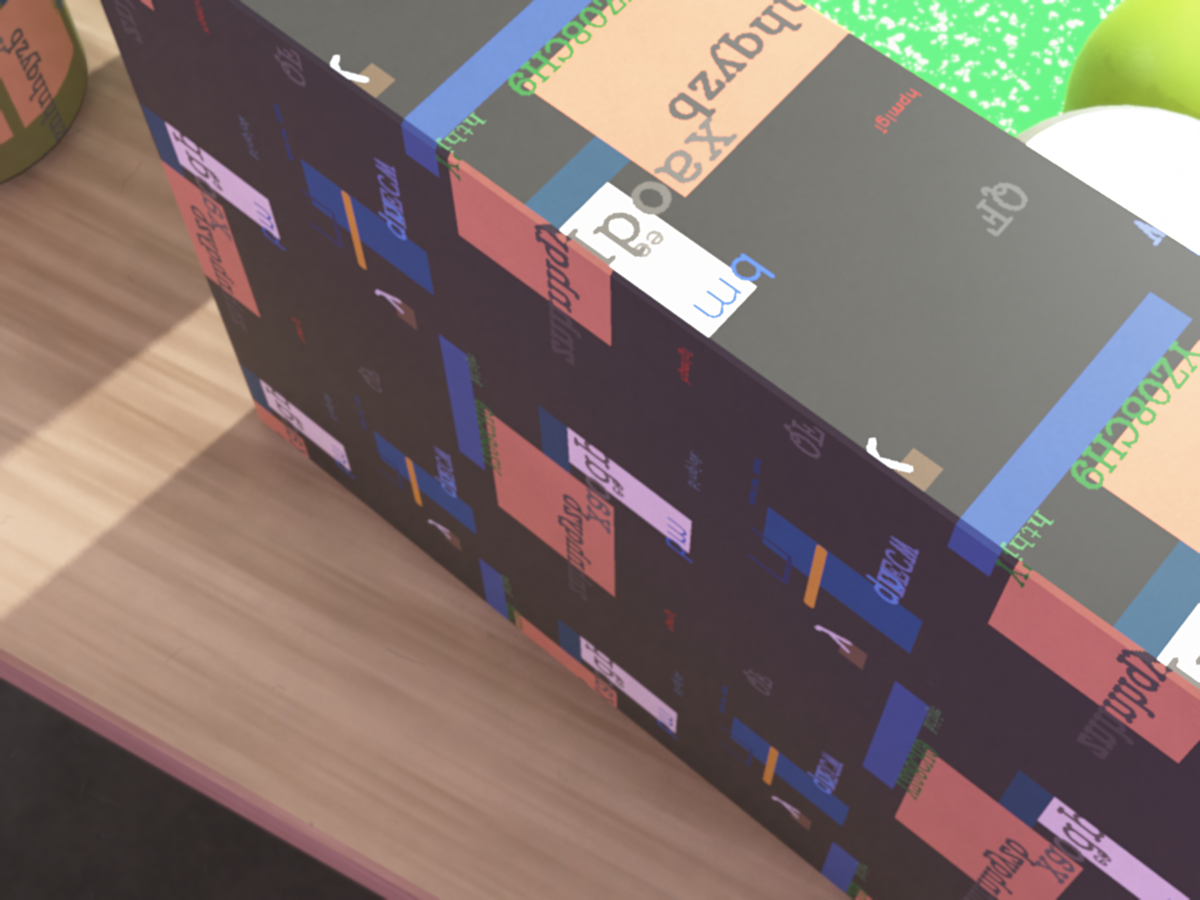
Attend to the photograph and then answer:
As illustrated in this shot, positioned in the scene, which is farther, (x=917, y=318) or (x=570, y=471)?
(x=570, y=471)

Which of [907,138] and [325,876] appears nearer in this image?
[907,138]

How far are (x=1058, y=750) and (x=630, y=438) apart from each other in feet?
0.269

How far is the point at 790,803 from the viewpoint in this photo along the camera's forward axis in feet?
1.263

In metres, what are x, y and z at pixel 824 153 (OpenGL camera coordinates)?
(0.032, 0.043, -0.266)

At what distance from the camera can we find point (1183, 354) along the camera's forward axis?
0.251 m

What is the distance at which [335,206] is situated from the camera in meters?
0.314

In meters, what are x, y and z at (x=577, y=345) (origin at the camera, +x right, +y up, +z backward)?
(-0.003, 0.016, -0.285)

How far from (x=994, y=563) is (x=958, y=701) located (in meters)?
0.048

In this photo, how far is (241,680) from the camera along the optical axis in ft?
1.415

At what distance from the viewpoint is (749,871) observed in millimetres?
410

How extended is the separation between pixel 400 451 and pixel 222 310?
0.055 meters

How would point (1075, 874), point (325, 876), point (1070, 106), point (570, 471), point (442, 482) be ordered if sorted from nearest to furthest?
point (1075, 874)
point (570, 471)
point (442, 482)
point (1070, 106)
point (325, 876)

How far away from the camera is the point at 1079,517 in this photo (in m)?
0.240

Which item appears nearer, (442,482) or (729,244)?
(729,244)

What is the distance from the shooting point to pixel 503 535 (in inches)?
15.27

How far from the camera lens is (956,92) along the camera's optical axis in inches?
19.83

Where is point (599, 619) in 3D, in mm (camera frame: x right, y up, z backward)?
(0, -35, -384)

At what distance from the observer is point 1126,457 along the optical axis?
0.244 metres

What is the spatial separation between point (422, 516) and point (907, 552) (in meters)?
0.184

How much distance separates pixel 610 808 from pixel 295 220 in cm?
15.8

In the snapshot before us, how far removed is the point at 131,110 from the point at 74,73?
19 millimetres

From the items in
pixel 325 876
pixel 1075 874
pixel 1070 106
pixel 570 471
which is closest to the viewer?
pixel 1075 874
